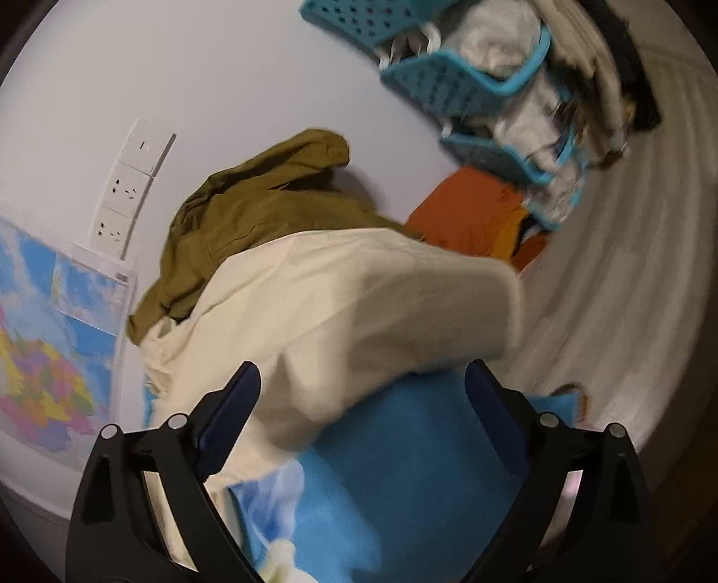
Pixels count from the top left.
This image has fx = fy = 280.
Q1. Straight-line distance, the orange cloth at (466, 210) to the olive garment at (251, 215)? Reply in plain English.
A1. Straight line: 49.3 cm.

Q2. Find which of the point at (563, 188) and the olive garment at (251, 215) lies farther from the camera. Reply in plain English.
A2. The farther one is the point at (563, 188).

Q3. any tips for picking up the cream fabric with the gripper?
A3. pinch a fold and lift slowly

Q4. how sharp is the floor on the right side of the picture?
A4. pretty blurry

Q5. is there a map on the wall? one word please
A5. yes

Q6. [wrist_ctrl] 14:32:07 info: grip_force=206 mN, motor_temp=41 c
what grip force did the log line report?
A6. 206 mN

